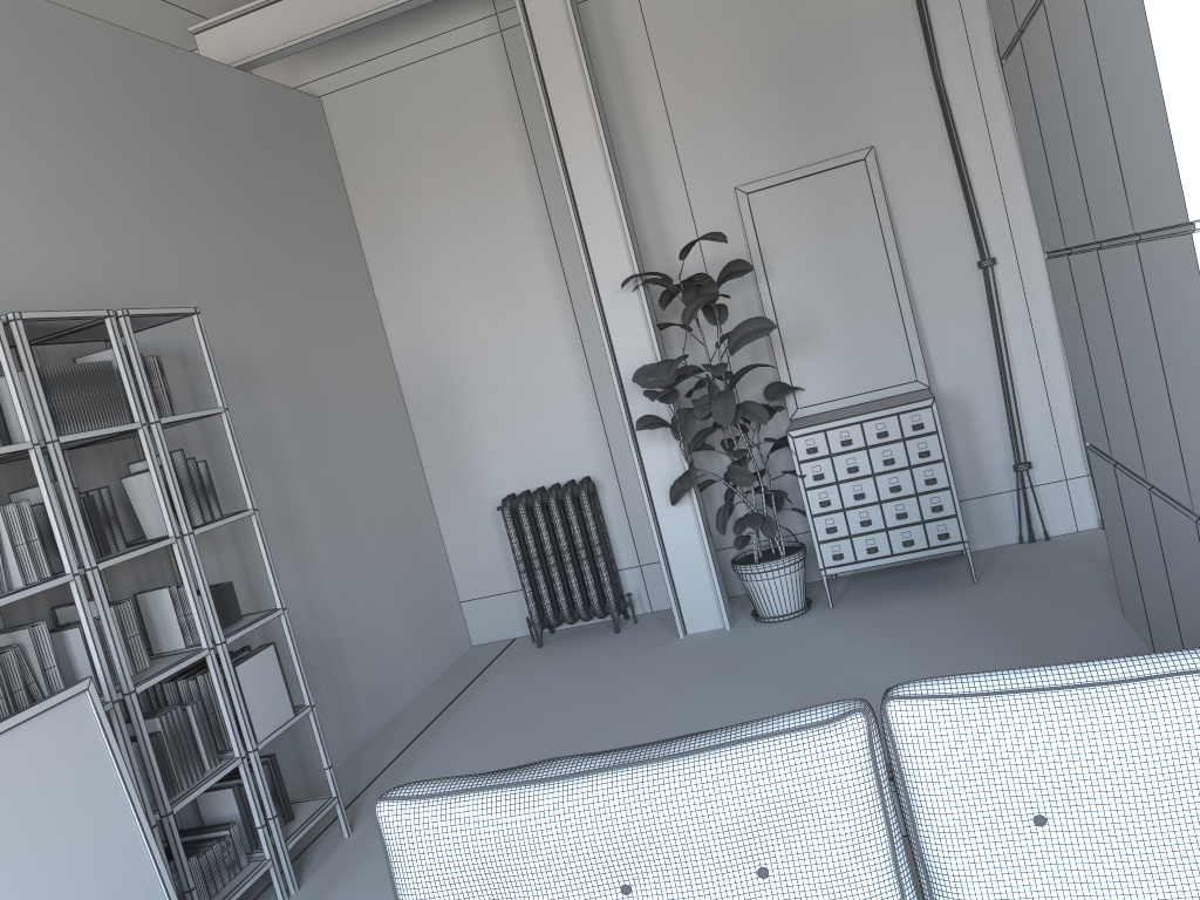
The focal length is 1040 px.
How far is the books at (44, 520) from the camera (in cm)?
349.4
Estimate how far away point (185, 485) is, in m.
3.93
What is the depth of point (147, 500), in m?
3.86
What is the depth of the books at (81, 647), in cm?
354.2
